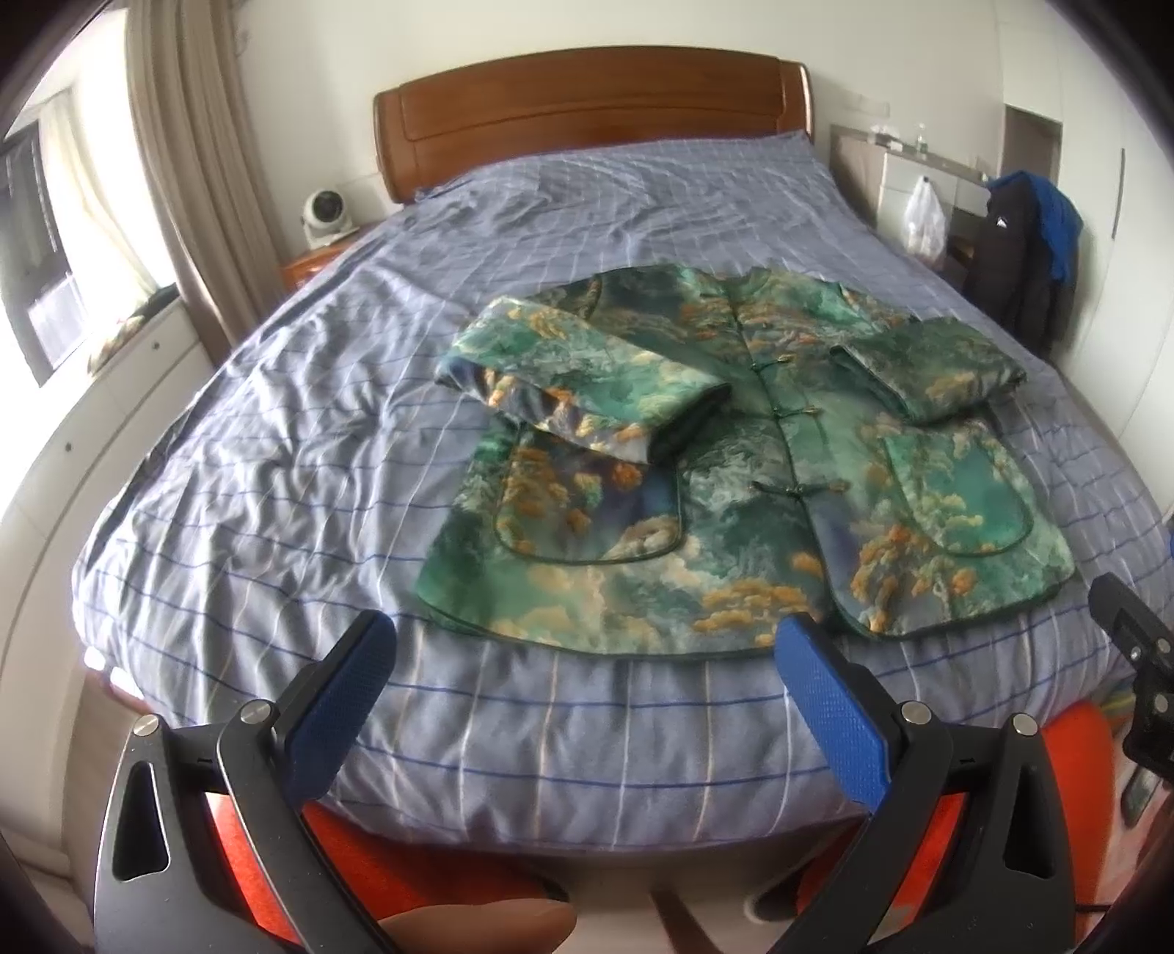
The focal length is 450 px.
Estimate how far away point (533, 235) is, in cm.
91.4
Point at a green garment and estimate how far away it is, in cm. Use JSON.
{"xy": [797, 498], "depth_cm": 31.3}
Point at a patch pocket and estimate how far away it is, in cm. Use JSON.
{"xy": [572, 505], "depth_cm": 33.2}
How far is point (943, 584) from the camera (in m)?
0.243
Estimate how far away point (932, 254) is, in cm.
120.9
